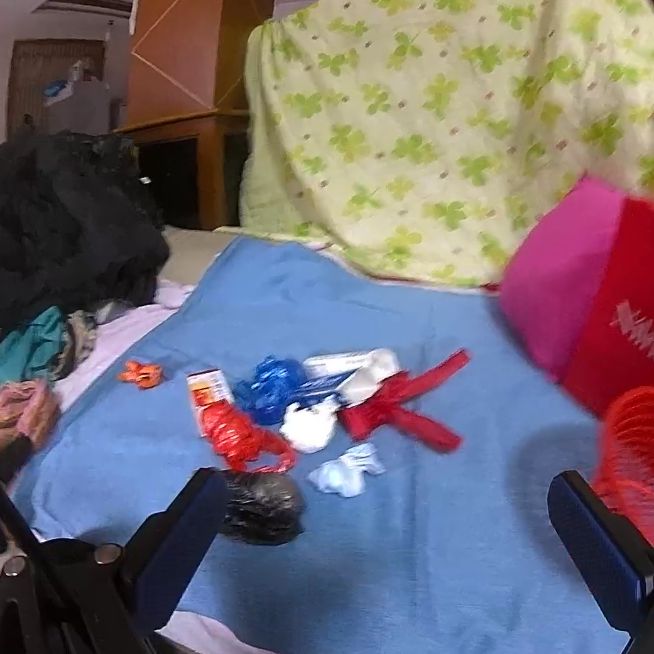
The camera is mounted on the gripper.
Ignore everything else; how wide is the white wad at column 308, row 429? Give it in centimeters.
6.4 cm

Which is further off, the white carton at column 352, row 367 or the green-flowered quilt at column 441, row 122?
The green-flowered quilt

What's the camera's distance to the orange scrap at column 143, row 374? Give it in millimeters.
502 mm

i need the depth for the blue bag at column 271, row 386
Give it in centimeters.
48.4 cm

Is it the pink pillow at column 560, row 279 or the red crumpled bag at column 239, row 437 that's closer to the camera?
The red crumpled bag

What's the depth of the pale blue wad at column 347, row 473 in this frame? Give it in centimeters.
39.6 cm

